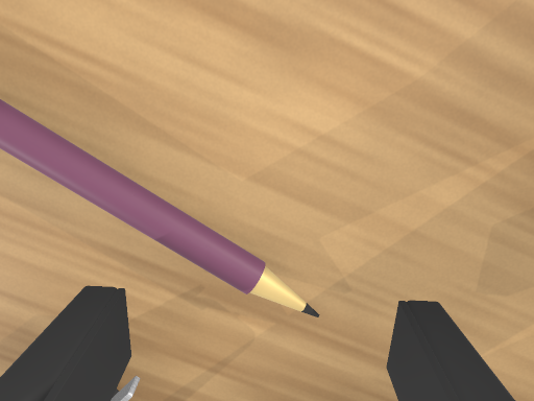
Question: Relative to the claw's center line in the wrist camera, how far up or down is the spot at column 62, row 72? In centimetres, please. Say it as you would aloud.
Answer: Six centimetres up

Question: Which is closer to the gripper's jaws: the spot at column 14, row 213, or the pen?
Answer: The pen

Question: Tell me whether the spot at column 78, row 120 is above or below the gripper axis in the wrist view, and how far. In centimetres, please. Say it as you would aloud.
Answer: Five centimetres up

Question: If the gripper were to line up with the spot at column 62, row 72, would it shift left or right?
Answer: Left

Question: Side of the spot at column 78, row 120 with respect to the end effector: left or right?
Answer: Left

